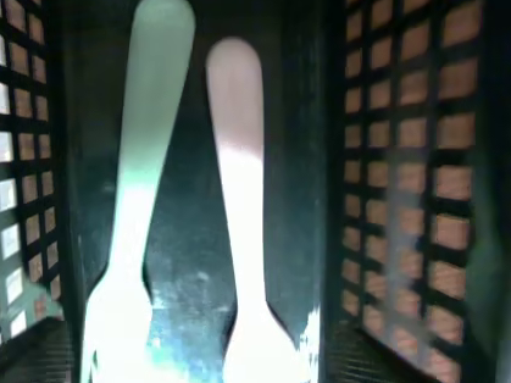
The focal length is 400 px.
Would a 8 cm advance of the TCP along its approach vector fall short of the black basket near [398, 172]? no
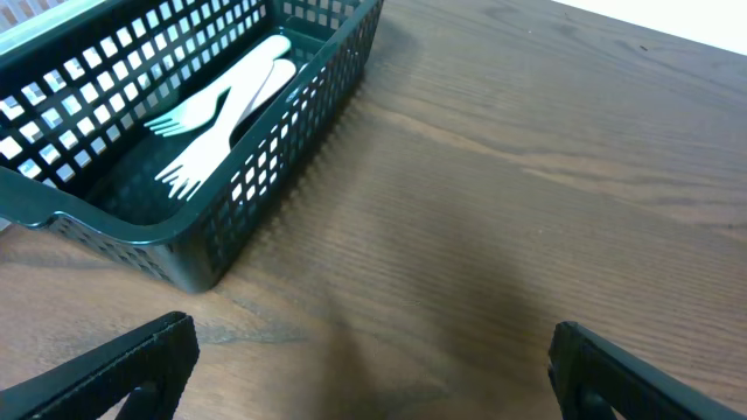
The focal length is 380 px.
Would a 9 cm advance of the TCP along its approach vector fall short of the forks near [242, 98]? yes
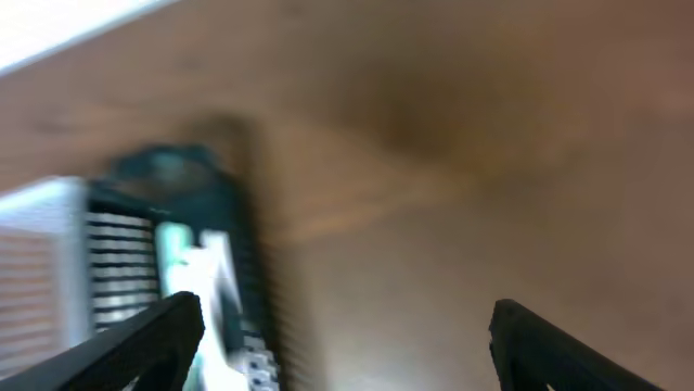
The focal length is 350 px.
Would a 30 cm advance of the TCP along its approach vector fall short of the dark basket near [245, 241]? no
